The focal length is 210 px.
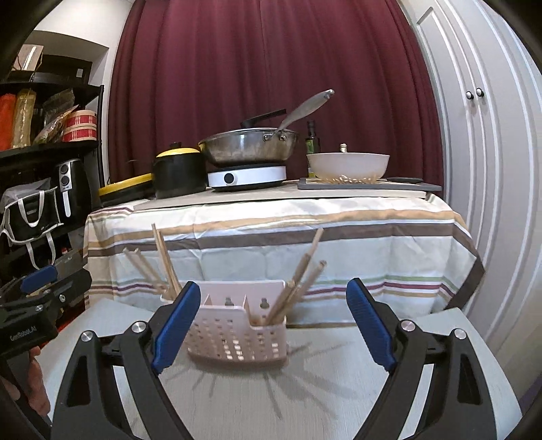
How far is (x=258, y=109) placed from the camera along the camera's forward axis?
0.871 meters

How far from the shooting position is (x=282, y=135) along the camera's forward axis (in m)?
0.509

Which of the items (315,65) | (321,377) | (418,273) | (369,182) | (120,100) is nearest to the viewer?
(321,377)

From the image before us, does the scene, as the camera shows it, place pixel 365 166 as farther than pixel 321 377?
Yes

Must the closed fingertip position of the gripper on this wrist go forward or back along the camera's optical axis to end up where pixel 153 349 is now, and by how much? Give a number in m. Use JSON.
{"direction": "back", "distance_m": 0.070}

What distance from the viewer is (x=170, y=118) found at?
88.4cm

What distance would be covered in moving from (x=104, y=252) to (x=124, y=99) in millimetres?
912

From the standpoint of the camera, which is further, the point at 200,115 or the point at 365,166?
the point at 200,115

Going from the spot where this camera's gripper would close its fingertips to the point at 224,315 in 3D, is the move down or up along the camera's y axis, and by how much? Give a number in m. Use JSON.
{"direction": "down", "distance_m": 0.079}

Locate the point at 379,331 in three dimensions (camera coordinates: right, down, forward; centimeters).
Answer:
(4.5, 4.3, 7.1)

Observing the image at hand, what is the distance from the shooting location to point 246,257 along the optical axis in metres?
0.461

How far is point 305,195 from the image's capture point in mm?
486

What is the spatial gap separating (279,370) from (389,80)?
1118 millimetres

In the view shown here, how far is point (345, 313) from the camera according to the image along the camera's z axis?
17.95 inches

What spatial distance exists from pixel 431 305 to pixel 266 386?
42.5cm

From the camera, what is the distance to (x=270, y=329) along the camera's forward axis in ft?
0.862

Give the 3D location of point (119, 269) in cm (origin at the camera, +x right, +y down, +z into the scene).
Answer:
(-50.7, 13.7, 54.0)

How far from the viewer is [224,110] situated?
859 millimetres

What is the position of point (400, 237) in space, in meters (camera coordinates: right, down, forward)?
(0.278, 0.019, 0.388)

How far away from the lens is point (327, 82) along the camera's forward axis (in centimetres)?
76.9

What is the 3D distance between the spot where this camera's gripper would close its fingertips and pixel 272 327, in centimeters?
16.7

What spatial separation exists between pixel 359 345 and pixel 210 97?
44.69 inches

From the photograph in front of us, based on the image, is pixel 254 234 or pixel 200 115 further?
pixel 200 115

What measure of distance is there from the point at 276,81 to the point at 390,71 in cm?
53.9

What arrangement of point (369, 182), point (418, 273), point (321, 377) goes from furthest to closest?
point (369, 182), point (418, 273), point (321, 377)

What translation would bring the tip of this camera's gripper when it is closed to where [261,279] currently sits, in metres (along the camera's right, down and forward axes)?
(-0.027, 0.083, 0.342)

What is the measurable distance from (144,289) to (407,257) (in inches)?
29.55
